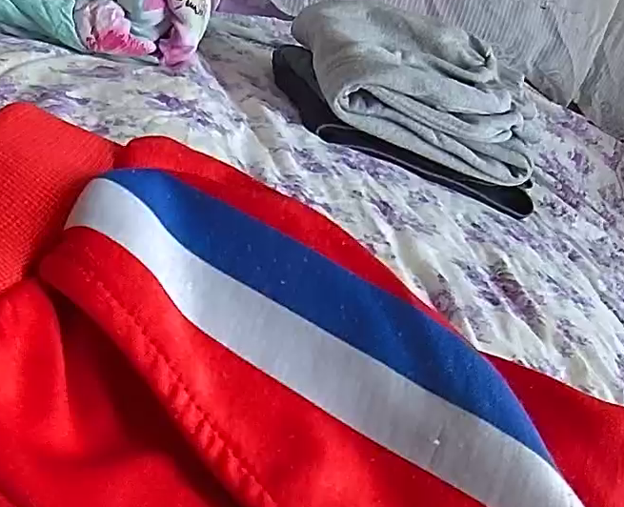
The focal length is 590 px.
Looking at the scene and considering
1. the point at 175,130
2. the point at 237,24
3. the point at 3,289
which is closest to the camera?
the point at 3,289

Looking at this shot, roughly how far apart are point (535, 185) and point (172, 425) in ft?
2.47

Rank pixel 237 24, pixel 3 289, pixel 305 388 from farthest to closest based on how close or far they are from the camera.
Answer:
1. pixel 237 24
2. pixel 305 388
3. pixel 3 289

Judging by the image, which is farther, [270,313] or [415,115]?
[415,115]

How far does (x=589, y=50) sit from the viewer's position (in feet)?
2.80

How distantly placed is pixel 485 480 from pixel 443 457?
0.47 inches

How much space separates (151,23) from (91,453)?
0.42 meters

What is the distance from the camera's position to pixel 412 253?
0.35 meters

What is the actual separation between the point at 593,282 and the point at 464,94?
221mm

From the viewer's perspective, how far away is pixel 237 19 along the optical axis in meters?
0.80

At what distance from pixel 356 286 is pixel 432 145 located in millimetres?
413

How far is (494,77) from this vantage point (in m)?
0.59

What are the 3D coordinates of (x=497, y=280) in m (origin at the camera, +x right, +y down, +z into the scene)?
(0.130, 0.014, 0.394)

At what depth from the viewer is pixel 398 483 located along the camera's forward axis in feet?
0.38

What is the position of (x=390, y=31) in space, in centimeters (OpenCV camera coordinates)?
(8.9, -22.8, 57.4)

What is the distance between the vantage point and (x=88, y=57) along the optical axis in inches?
15.94

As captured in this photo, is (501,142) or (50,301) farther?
(501,142)

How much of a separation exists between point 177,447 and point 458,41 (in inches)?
23.40

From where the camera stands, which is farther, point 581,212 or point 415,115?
point 581,212

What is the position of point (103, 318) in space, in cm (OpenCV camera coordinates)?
(-3.6, 1.1, 9.7)

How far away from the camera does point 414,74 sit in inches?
18.85

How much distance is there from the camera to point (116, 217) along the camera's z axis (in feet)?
0.38

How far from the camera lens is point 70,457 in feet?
0.27
